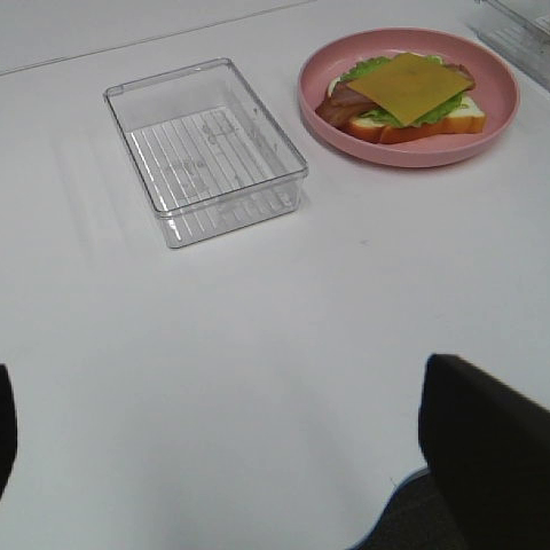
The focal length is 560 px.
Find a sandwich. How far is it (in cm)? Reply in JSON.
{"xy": [408, 96], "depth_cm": 53.6}
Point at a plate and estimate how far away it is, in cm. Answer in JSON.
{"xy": [495, 92], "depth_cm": 56.2}
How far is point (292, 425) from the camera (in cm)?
36.9
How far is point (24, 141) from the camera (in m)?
0.582
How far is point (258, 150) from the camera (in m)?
0.552
